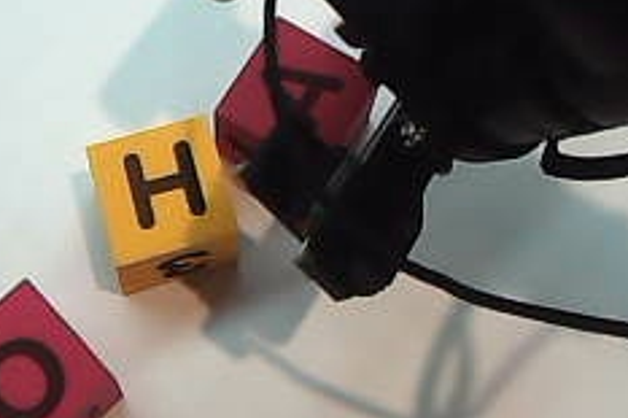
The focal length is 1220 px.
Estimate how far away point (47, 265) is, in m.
0.515
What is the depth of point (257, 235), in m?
0.524
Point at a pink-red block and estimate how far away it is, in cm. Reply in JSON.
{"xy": [327, 82], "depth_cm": 47.2}
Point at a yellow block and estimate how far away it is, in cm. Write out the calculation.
Position in the image: (165, 198)
Opposite edges: (145, 130), (184, 273)
Size in pixels = √((184 − 145)² + (273 − 130)²) = 148 px
Physical size ≈ 5.9 cm
Depth = focal length × physical size / size in pixels = 1220 × 5.9 / 148 = 48.6 cm
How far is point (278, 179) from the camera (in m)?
0.396
